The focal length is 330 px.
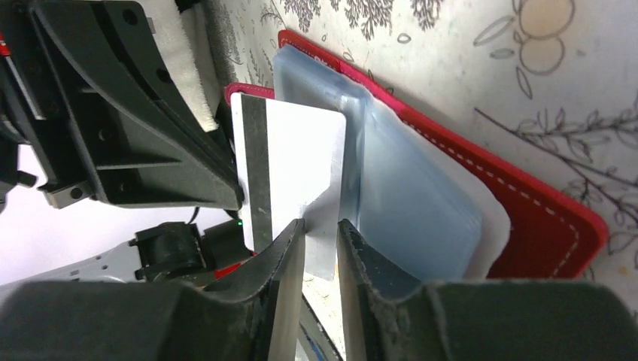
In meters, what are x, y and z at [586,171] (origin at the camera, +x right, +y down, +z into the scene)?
(0.053, -0.002, 0.064)

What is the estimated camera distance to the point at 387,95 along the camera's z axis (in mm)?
106

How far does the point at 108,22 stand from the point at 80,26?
0.055 ft

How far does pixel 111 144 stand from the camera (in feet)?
0.563

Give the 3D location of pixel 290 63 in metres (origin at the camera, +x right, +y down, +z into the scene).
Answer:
(-0.014, -0.054, 0.146)

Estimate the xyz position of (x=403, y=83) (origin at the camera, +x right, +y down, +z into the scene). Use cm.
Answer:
(2.6, -3.2, 10.3)

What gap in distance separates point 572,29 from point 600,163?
0.026 m

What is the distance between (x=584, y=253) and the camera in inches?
2.60

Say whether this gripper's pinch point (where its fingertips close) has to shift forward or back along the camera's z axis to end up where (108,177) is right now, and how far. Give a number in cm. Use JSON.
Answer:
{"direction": "forward", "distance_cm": 2.4}

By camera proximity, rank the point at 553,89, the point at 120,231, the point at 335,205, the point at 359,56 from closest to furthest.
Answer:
the point at 553,89 → the point at 359,56 → the point at 335,205 → the point at 120,231

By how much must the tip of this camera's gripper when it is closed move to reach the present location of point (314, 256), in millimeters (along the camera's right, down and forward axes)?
(-3, 16, 8)

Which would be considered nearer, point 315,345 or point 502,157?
point 502,157

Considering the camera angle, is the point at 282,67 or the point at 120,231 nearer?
the point at 282,67

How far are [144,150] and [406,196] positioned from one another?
0.454 feet

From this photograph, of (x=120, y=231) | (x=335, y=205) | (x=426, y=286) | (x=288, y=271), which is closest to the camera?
(x=426, y=286)

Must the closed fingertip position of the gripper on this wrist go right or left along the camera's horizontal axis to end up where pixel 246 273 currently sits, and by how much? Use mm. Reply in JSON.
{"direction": "left", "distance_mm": 19}

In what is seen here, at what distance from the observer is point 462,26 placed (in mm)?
79

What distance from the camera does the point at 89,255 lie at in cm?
66.6

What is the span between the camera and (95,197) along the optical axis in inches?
7.22

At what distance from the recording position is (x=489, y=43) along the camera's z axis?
7.4 cm

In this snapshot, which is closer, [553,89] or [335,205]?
[553,89]

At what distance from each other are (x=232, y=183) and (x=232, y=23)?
15.7 centimetres

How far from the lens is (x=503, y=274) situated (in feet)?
0.280

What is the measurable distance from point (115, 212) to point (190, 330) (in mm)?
744

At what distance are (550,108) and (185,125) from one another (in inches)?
5.98

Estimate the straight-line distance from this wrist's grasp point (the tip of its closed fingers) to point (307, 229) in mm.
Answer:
8

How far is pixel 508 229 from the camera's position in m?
0.072
